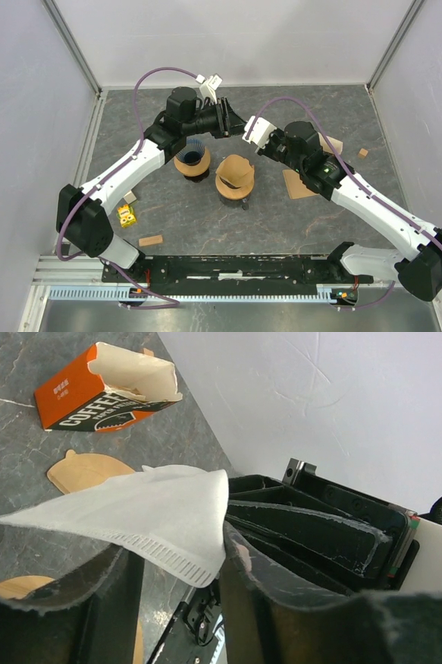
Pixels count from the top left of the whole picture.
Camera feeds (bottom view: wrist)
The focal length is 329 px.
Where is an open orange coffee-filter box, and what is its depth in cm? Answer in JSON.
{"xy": [99, 386], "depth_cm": 34.2}
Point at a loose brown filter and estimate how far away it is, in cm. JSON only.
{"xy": [84, 470], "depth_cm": 45.5}
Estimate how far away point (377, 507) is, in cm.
16.1
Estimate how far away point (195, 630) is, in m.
0.541
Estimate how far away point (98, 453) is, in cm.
48.3
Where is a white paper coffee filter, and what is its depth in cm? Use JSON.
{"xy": [145, 512], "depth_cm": 14.3}
